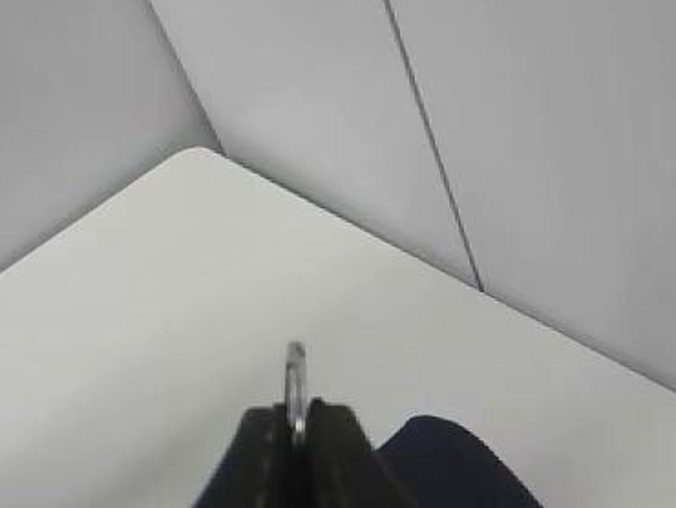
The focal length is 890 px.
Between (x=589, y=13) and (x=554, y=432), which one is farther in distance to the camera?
(x=554, y=432)

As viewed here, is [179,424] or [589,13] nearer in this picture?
[589,13]

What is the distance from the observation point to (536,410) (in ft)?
1.487

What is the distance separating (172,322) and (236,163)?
26.4 centimetres

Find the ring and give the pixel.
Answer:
(296, 370)

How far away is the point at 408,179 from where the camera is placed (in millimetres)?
545

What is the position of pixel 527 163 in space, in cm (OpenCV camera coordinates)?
(8.9, -4.2, 42.6)

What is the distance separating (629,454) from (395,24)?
235 millimetres

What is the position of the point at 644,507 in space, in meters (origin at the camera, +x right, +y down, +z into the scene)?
(0.131, 0.109, 0.391)

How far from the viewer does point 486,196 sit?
0.476 m

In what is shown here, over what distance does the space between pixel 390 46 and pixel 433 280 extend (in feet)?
0.525

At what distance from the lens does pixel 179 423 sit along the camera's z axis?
54.7cm

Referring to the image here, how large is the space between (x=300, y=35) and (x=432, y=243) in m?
0.154

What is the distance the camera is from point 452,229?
21.05 inches

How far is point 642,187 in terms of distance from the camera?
36.9cm

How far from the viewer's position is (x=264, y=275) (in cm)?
63.9

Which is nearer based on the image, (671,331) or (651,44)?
(651,44)

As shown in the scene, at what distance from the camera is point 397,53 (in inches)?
18.40
